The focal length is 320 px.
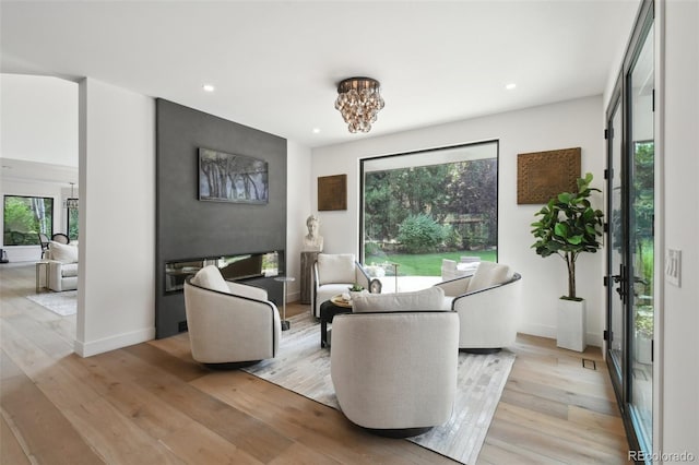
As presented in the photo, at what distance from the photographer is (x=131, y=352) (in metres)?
3.29

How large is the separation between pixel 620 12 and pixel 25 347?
598 centimetres

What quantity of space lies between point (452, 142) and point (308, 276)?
9.86 ft

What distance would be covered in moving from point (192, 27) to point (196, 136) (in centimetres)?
190

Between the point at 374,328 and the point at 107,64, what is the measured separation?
3.24 m

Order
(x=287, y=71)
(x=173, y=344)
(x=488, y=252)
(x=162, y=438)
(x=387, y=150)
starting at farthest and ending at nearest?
(x=387, y=150) → (x=488, y=252) → (x=173, y=344) → (x=287, y=71) → (x=162, y=438)

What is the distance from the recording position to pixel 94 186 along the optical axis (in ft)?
10.4

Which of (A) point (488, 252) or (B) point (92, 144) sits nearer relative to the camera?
(B) point (92, 144)

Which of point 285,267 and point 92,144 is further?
point 285,267

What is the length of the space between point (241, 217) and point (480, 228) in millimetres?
3332

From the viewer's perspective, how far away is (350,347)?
192 cm

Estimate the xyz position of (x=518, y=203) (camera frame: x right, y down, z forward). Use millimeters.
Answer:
(2056, -353, 3900)

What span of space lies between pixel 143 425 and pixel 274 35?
2.85 meters

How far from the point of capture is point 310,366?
2941 mm

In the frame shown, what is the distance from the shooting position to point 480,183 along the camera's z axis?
436cm

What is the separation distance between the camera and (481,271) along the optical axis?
3.64 m

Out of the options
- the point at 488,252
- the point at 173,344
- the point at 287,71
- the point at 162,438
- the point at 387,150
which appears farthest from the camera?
the point at 387,150

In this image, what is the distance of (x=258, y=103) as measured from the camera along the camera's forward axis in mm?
3756

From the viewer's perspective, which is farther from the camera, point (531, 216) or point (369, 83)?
point (531, 216)

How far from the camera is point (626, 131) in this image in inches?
87.4

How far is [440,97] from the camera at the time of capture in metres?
3.54

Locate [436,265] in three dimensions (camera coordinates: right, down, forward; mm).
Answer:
(1290, 495, 4754)

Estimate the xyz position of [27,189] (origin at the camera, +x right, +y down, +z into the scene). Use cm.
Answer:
(-988, -132, 983)
